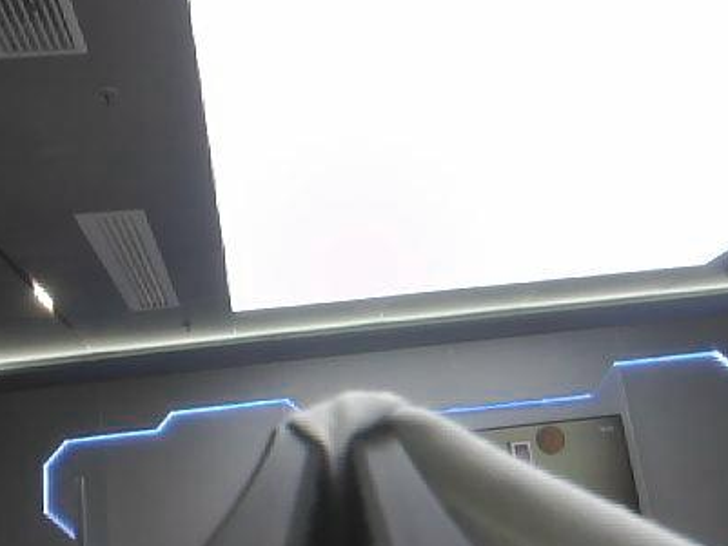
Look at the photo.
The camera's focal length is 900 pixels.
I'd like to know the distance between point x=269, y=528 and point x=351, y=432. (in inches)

Looks like 1.0 in.

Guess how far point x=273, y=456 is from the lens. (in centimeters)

Approximately 10.4 cm.

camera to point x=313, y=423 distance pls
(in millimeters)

Close to 115 mm.

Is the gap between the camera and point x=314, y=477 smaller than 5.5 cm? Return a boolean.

False

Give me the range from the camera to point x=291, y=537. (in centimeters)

Around 8.8 cm.

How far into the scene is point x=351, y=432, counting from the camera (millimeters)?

It's roughly 113 mm from the lens.

